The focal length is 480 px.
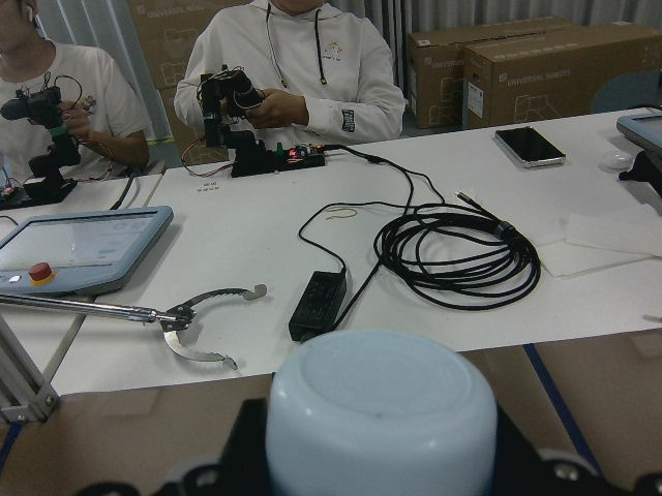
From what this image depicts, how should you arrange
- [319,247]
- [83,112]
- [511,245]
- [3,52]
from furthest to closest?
[3,52]
[83,112]
[319,247]
[511,245]

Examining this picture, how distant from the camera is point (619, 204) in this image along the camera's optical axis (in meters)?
0.741

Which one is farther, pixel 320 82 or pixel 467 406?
pixel 320 82

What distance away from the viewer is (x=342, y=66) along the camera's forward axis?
1.229 metres

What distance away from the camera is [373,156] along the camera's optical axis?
38.25 inches

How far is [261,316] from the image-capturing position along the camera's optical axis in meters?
0.631

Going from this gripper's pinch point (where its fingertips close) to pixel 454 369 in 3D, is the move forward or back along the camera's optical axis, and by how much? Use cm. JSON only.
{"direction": "back", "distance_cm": 3.1}

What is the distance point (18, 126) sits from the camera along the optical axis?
1230 mm

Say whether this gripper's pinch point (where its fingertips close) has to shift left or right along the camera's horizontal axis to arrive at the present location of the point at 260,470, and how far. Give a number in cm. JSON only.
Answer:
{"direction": "left", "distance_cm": 3.1}

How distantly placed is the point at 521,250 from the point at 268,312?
360mm

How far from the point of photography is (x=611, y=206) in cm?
74.1

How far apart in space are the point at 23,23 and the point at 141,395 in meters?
1.131

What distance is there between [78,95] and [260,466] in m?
1.373

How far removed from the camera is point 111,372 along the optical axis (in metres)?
0.583

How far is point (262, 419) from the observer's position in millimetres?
139

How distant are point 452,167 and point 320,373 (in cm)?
83.0

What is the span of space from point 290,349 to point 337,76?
85.8cm

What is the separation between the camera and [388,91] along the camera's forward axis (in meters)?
1.264

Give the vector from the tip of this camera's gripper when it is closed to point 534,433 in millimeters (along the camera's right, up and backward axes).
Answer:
(144, -89, -216)

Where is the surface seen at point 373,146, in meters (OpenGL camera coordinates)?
(0.079, 0.211, -1.025)

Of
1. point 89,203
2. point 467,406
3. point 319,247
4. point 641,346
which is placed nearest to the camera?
point 467,406

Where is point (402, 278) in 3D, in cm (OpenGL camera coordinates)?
(9.1, -4.6, -65.6)

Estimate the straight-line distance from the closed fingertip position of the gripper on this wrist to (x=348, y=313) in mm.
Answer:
459

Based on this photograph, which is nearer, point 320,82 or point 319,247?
point 319,247

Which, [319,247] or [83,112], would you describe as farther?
[83,112]

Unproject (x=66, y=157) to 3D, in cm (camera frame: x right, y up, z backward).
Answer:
(-56.4, 18.2, -99.6)

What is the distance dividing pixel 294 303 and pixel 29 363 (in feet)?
1.020
